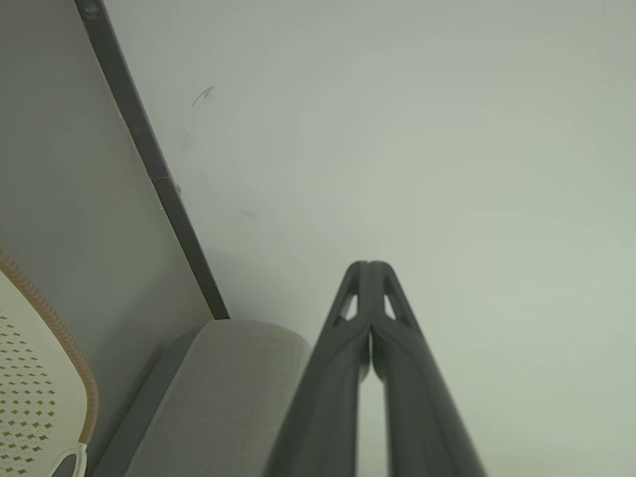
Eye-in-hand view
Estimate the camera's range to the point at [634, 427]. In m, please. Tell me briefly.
The estimated depth of the point at [634, 427] from the camera is 0.886 m.
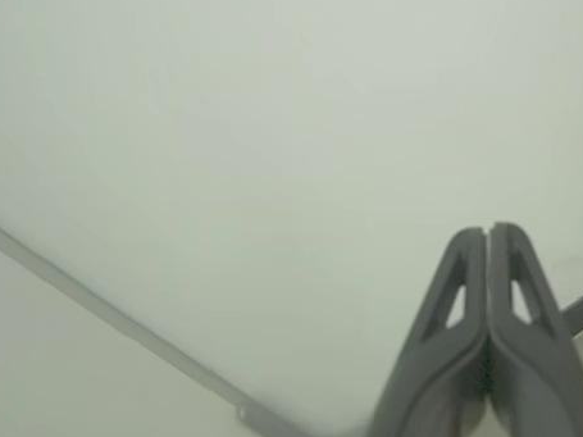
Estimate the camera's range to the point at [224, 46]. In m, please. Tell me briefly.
The estimated depth of the point at [224, 46] from the camera is 0.793 m.
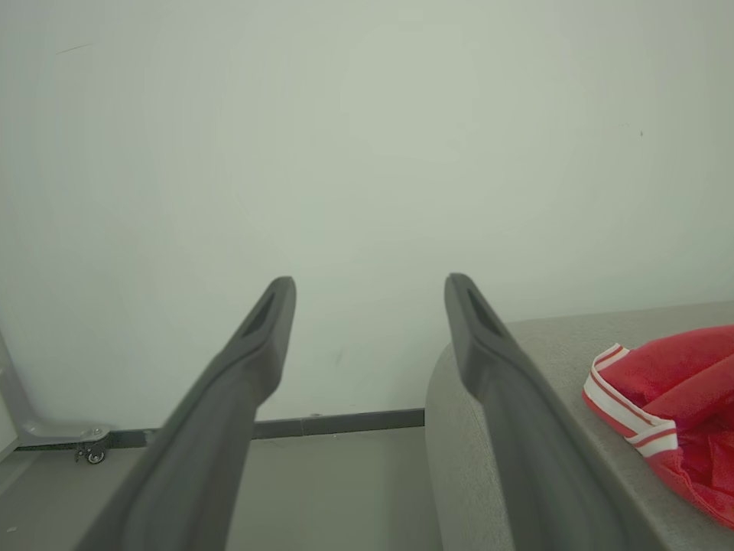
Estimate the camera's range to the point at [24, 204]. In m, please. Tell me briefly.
The estimated depth of the point at [24, 204] from the camera is 0.701 m.
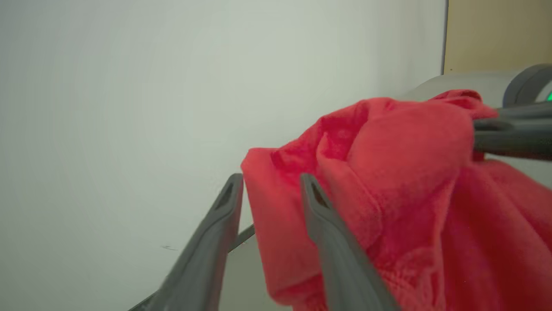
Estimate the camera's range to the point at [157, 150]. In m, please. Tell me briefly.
The estimated depth of the point at [157, 150] from the camera is 0.601 m.
